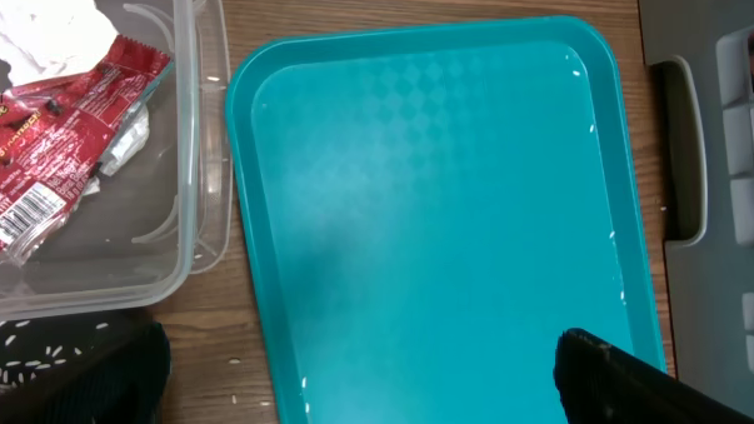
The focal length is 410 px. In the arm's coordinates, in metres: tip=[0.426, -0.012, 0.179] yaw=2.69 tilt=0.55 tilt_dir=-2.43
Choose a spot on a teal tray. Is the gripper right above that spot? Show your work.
Teal tray: pixel (444, 228)
Spot straight below the gripper: (296, 262)
Offset right in the image ~ 0.107 m
Offset up in the image ~ 0.023 m
Image right, in the arm's axes = (cos(yaw), sin(yaw)) = (cos(2.69), sin(2.69)) = (-0.900, 0.436)
Image up, in the arm's axes = (-sin(yaw), cos(yaw)) = (-0.436, -0.900)
Move = offset right * image right + offset up * image up = 0.107 * (-0.900, 0.436) + 0.023 * (-0.436, -0.900) = (-0.106, 0.026) m
New position = tip + move = (0.426, -0.012) + (-0.106, 0.026) = (0.320, 0.014) m
Distance to move = sqrt((-0.106)**2 + 0.026**2) = 0.109 m
Lined up (within 0.02 m)? 0.109 >= 0.02, so no
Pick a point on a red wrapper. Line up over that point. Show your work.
Red wrapper: pixel (41, 128)
Spot straight below the gripper: (296, 262)
Offset right in the image ~ -0.132 m
Offset up in the image ~ 0.073 m
Image right, in the arm's axes = (cos(yaw), sin(yaw)) = (cos(2.69), sin(2.69)) = (-0.900, 0.436)
Image up, in the arm's axes = (-sin(yaw), cos(yaw)) = (-0.436, -0.900)
Move = offset right * image right + offset up * image up = -0.132 * (-0.900, 0.436) + 0.073 * (-0.436, -0.900) = (0.087, -0.123) m
New position = tip + move = (0.426, -0.012) + (0.087, -0.123) = (0.513, -0.135) m
Distance to move = sqrt(0.087**2 + (-0.123)**2) = 0.151 m
Lined up before moving (within 0.02 m)? 0.151 >= 0.02, so no
